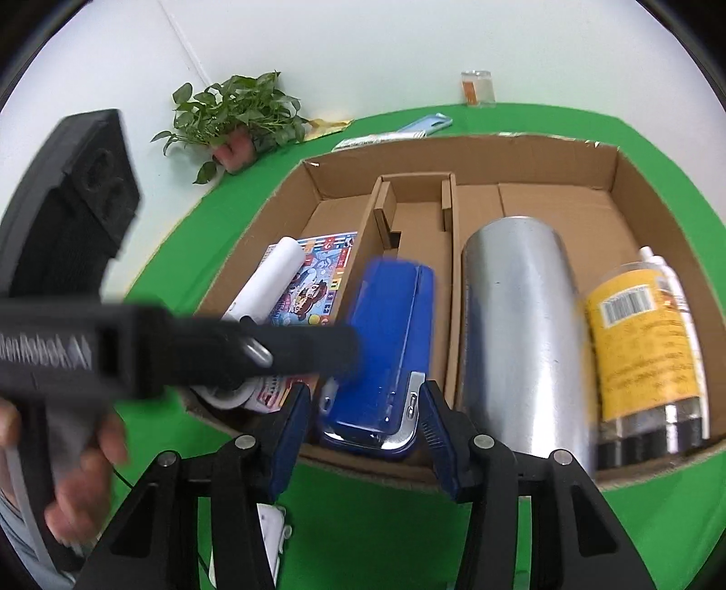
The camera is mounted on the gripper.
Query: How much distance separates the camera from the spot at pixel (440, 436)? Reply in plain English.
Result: Along the camera's viewing axis, the spot at pixel (440, 436) is 3.3 inches out.
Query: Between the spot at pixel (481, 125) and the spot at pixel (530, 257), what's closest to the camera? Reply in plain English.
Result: Of the spot at pixel (481, 125) and the spot at pixel (530, 257), the lower depth value goes to the spot at pixel (530, 257).
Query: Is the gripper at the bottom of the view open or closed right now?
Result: It is open.
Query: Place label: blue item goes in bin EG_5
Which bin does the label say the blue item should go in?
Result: The label says it should go in bin EG_5.
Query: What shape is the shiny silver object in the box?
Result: The shiny silver object is shaped like a cylinder.
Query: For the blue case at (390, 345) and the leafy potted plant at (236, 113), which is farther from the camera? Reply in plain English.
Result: In terms of distance to the camera, between the blue case at (390, 345) and the leafy potted plant at (236, 113) the larger belongs to the leafy potted plant.
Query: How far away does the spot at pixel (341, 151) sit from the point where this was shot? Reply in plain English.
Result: The distance between the lens and the spot at pixel (341, 151) is 12.8 inches.
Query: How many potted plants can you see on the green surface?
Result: There is one potted plant.
